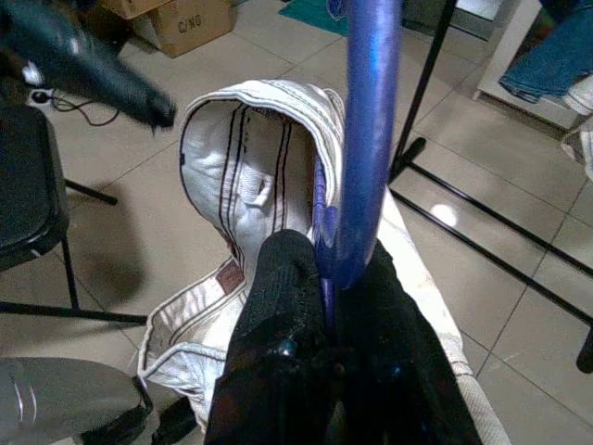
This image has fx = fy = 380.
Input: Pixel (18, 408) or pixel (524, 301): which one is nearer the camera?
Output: pixel (18, 408)
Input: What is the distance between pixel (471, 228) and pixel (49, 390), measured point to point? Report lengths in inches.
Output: 38.2 inches
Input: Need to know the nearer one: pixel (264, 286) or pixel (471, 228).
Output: pixel (264, 286)
